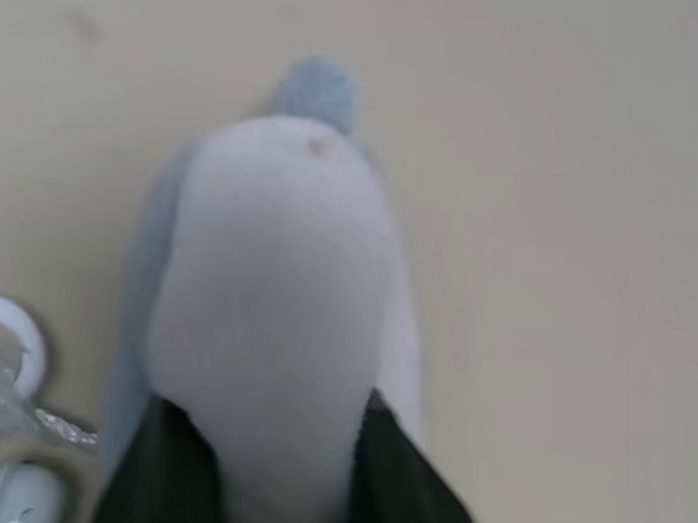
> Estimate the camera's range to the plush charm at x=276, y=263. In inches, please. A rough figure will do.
5 in
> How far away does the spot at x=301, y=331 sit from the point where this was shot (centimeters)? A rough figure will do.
12 cm
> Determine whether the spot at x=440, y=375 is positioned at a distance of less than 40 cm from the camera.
Yes
